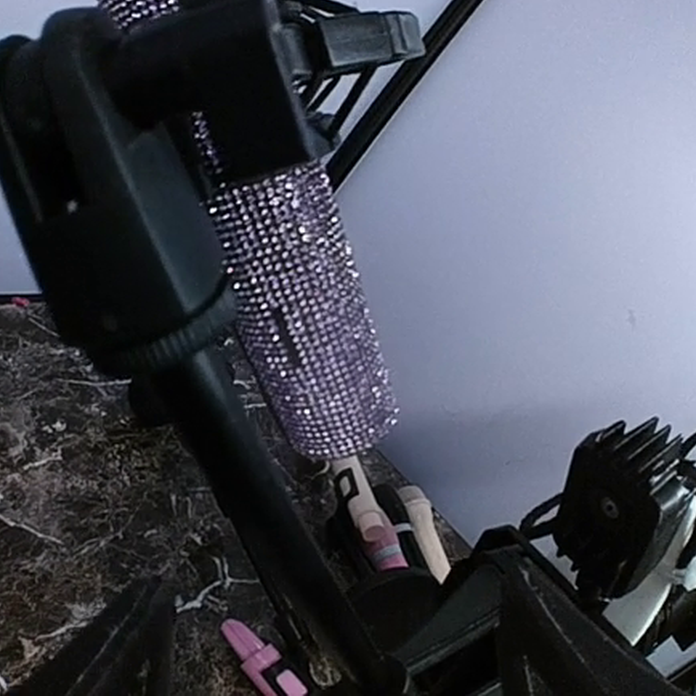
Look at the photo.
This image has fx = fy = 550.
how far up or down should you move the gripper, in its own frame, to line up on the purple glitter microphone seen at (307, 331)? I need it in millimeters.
27 mm up

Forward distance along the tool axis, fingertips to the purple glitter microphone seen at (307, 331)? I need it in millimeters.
62 mm

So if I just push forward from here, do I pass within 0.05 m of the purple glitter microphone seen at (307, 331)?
yes

